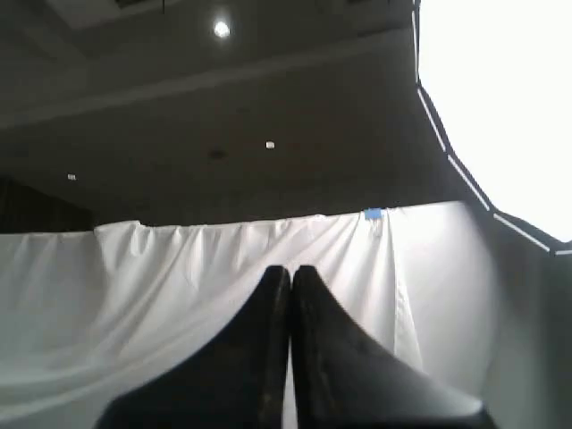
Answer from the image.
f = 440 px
(1) Which sits in front relative to the camera, point x=281, y=379 or point x=100, y=113?
Solution: Should be point x=281, y=379.
(2) Camera-to-point x=380, y=308 range? No need to be exact.
Solution: Looks like 1.3 m.
(3) Does point x=43, y=329 appear closer to the camera than point x=551, y=142 in this picture?
Solution: Nope.
